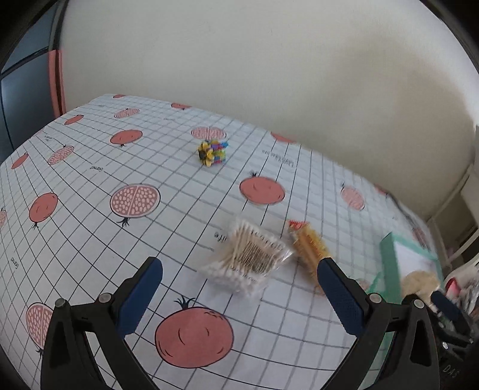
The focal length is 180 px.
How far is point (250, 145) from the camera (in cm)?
35.5
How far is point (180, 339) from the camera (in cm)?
12.5
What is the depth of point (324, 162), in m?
0.386
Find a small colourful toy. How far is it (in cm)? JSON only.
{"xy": [212, 152], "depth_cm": 26.7}
